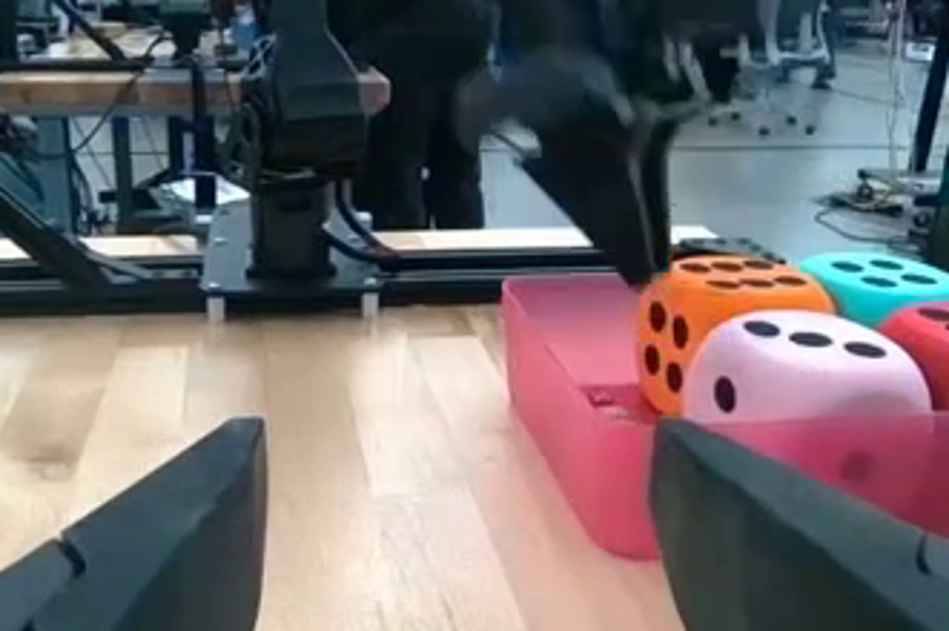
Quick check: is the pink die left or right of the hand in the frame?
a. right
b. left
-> a.
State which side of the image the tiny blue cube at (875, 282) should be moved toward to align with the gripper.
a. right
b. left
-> b.
